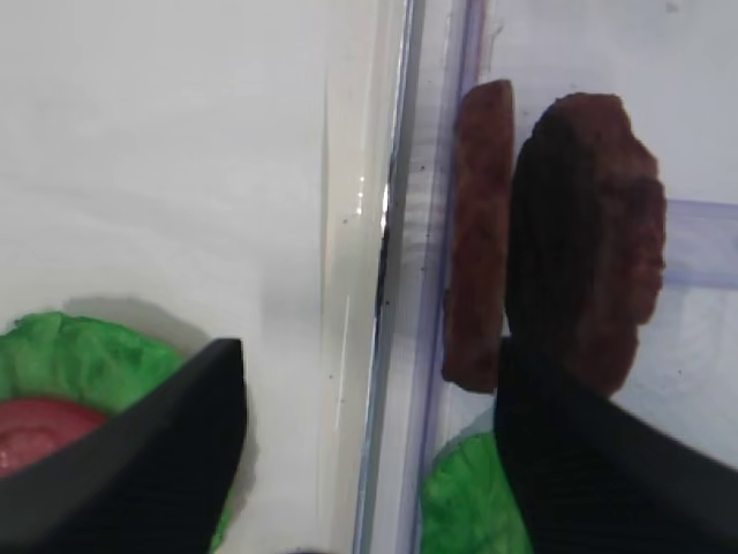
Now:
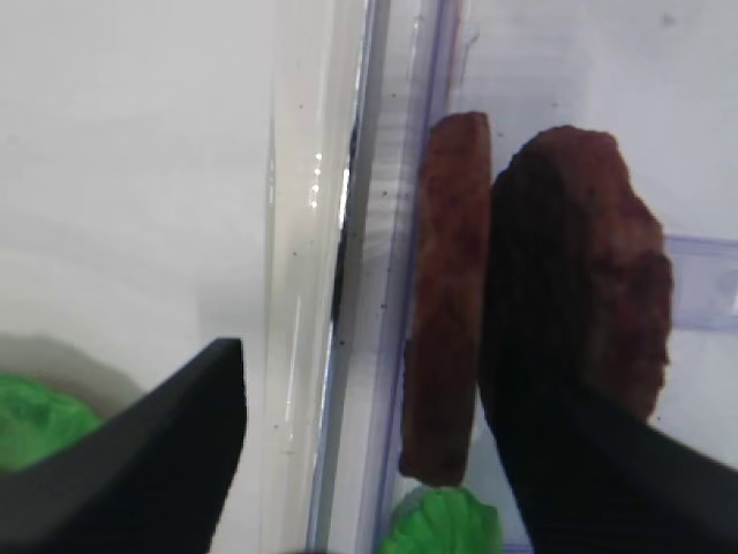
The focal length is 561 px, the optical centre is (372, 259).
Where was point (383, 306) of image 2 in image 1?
[423, 269]
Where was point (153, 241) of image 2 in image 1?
[226, 213]
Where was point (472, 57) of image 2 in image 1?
[497, 46]
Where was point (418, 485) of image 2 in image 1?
[458, 431]
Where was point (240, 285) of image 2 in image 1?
[298, 251]
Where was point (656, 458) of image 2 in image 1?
on the gripper
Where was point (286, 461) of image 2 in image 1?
[339, 409]
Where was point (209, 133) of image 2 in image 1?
[272, 119]
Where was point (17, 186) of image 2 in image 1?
[114, 167]
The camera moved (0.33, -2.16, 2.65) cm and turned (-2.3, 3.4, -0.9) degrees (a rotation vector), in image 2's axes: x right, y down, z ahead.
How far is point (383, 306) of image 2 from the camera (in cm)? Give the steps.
Same point in image 1: (423, 269)
Lens distortion: small
With the camera's turn undone = (423, 269) rotated by (2.3, -3.4, 0.9) degrees = (390, 247)
Disparity in y = 247 − 306 = -59 px
Pixels from centre = 247 − 259 = -12 px
Depth = (focal length × move down − pixels from centre × move ahead) / disparity = (561 × (-2.16) − (-12) × 2.65) / (-59) = (-1211.76 − (-31.8)) / (-59) = -1179.96 / (-59) = 20.0 cm
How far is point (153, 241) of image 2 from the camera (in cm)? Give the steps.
Same point in image 1: (226, 213)
Lens distortion: small
With the camera's turn undone = (226, 213) rotated by (2.3, -3.4, 0.9) degrees = (190, 187)
Disparity in y = 187 − 241 = -54 px
Pixels from centre = 187 − 259 = -72 px
Depth = (focal length × move down − pixels from centre × move ahead) / disparity = (561 × (-2.16) − (-72) × 2.65) / (-54) = (-1211.76 − (-190.8)) / (-54) = -1020.96 / (-54) = 18.9 cm
